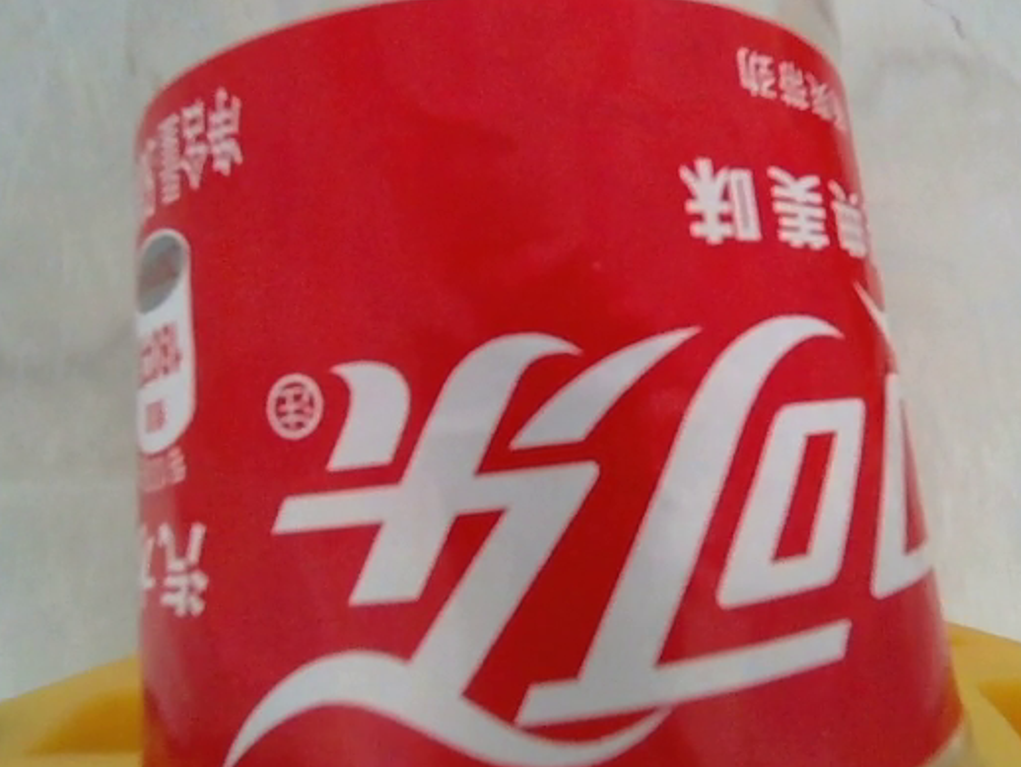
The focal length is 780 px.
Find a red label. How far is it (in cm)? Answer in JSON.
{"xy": [535, 527], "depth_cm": 5.0}
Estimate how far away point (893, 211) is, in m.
0.122
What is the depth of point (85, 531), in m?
0.103
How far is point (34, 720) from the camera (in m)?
0.063
